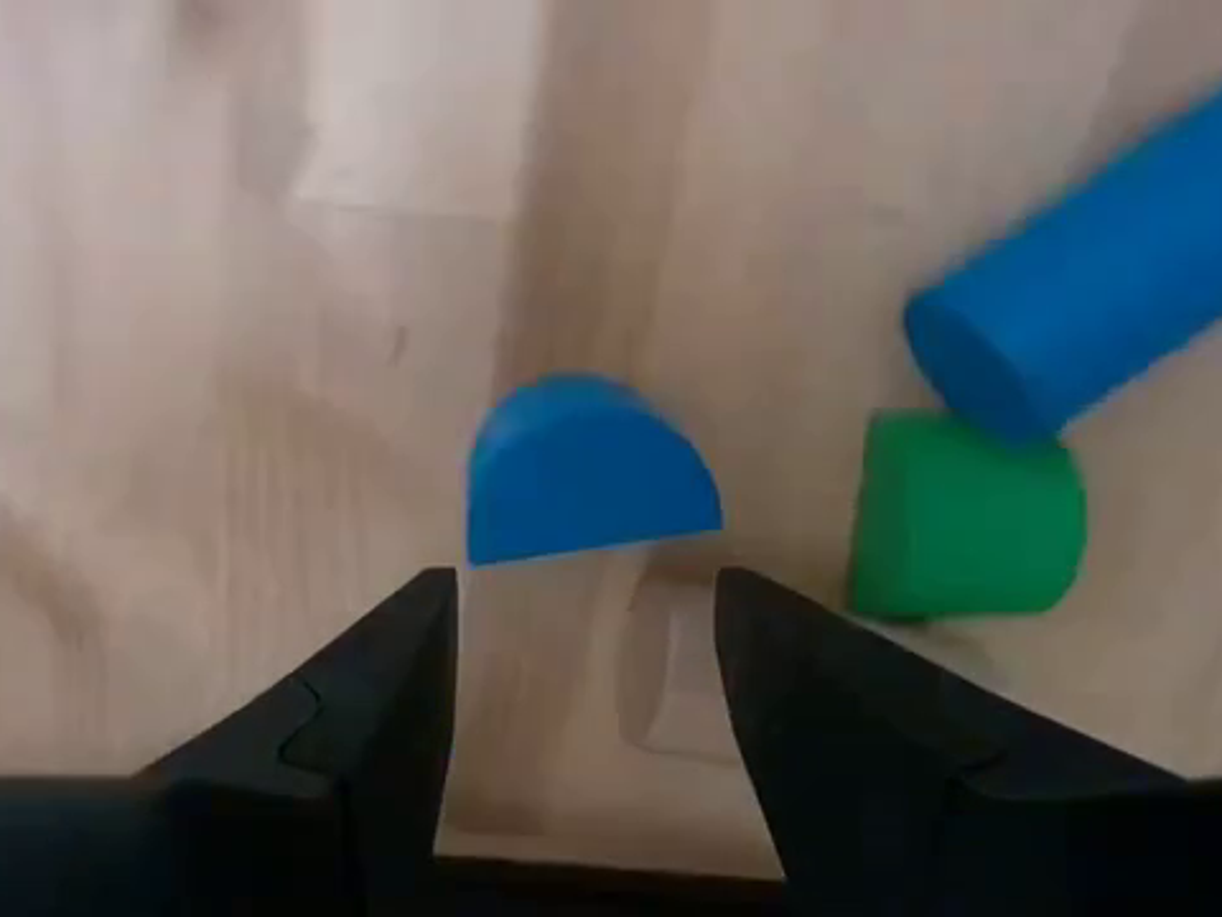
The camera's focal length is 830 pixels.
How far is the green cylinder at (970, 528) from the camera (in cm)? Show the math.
Real size ≈ 3.1 cm
Endpoints: (959, 614), (983, 437)
Size in the image = √((983 − 959)² + (614 − 437)²) = 179 px
Depth = focal length × real size / size in the image = 830 × 3.1 / 179 = 14.4 cm
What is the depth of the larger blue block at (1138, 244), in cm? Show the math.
Real size ≈ 2.7 cm
Endpoints: (1093, 178), (1198, 332)
Size in the image = √((1198 − 1093)² + (332 − 178)²) = 186 px
Depth = focal length × real size / size in the image = 830 × 2.7 / 186 = 12.0 cm
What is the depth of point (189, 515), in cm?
14.9
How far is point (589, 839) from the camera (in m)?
0.172
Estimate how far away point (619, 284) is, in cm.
14.0
